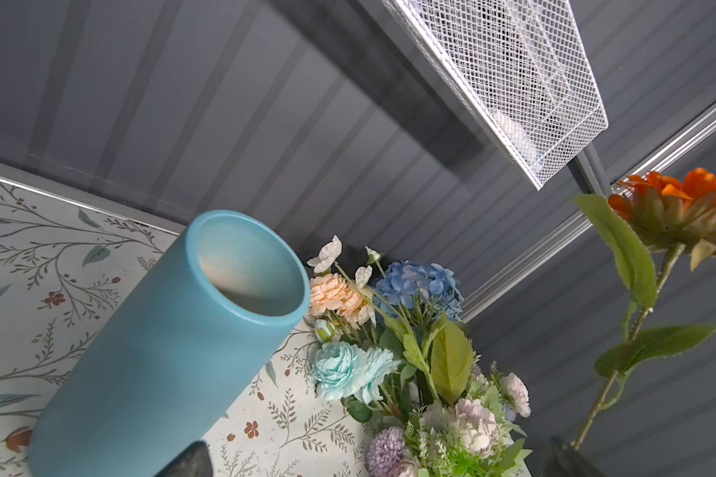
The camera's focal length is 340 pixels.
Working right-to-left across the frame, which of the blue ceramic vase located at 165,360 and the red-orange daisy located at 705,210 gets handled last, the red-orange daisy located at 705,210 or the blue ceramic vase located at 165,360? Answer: the blue ceramic vase
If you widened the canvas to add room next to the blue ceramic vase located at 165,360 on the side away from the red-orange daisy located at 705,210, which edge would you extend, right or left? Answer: left
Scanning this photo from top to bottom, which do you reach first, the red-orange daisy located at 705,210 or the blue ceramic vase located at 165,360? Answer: the red-orange daisy
